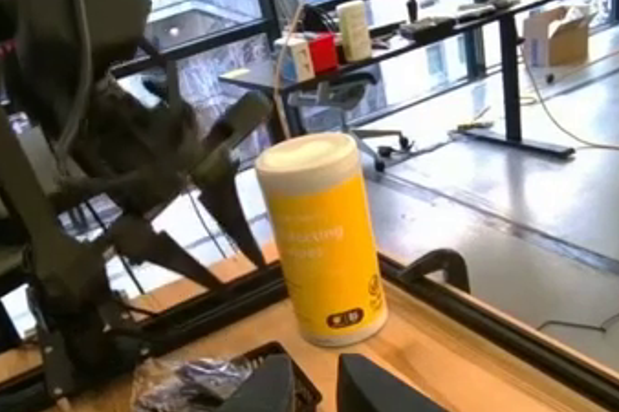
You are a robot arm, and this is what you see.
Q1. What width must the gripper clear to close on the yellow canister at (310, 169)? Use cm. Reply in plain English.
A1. Width-wise, the yellow canister at (310, 169) comes in at 9.7cm.

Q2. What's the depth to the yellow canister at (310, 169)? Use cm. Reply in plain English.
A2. The yellow canister at (310, 169) is at a depth of 56.7cm.

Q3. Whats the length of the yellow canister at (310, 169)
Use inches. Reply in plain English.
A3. In real life, the yellow canister at (310, 169) is about 8.9in long.

